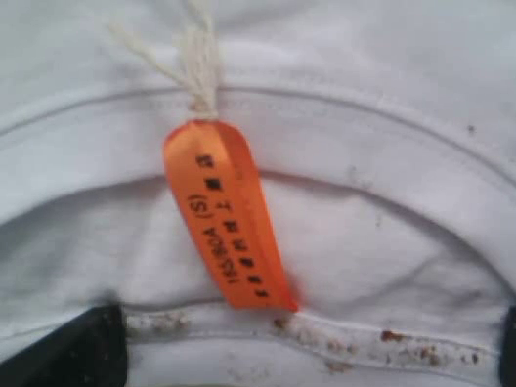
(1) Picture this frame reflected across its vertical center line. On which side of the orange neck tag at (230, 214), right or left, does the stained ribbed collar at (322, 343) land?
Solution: Left
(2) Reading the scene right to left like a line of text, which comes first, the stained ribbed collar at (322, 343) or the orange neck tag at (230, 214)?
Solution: The stained ribbed collar
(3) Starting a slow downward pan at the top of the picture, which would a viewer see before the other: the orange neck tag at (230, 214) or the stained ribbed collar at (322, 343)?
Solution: The orange neck tag
